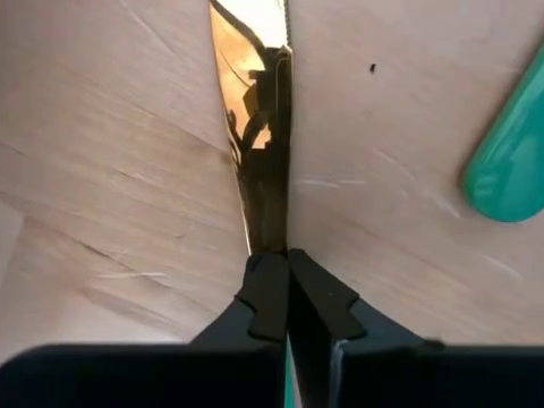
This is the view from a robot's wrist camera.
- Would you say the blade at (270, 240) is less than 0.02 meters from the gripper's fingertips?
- Yep
